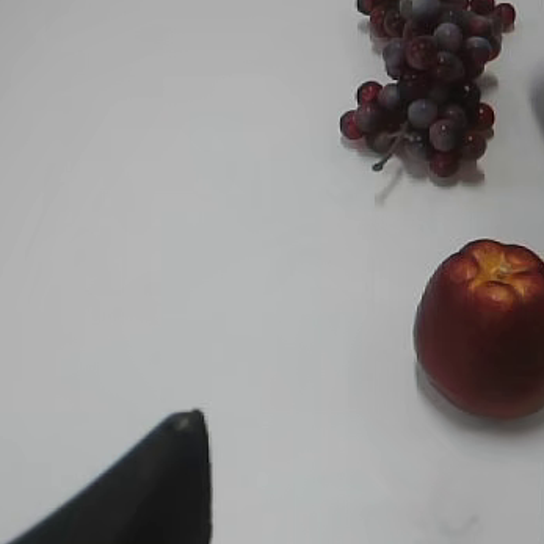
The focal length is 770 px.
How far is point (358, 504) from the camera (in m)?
0.34
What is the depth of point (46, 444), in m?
0.36
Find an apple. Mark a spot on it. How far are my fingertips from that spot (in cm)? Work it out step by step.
Where the fingertips would meet: pixel (376, 464), depth ≈ 12.0 cm
Apple: pixel (493, 333), depth ≈ 32.3 cm
Ahead = object depth − fingertip depth = 32.3 − 12.0 = 20.3 cm
Right of the fingertips ≈ 5.3 cm
Down from the fingertips ≈ -0.2 cm
Straight-line distance = √(ahead² + right² + down²) = √(20.3² + 5.3² + (-0.2)²) = 21.0 cm
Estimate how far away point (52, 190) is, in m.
0.46
